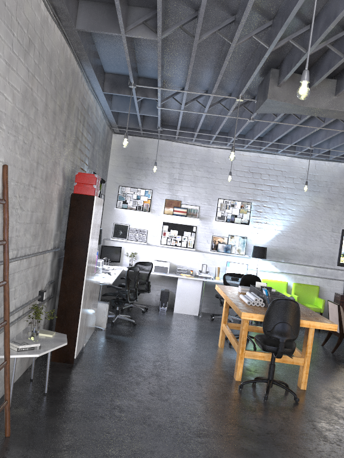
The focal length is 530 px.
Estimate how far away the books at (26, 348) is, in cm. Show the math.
Opposite edges: (10, 346), (40, 348)
Real size ≈ 27.3 cm
Apparent size = √((40 − 10)² + (348 − 346)²) = 30 px
Depth = focal length × real size ÷ apparent size = 530 × 27.3 ÷ 30 = 482.3 cm
